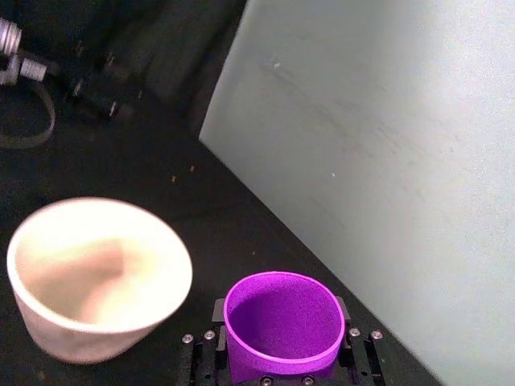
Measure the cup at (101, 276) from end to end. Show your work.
True size: about 13.3 cm
Edges: (72, 199), (128, 347)
Apparent size = sqrt((128 - 72)^2 + (347 - 199)^2) = 158 px
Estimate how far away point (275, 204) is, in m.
0.944
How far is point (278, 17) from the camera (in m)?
0.870
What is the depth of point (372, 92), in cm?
74.3
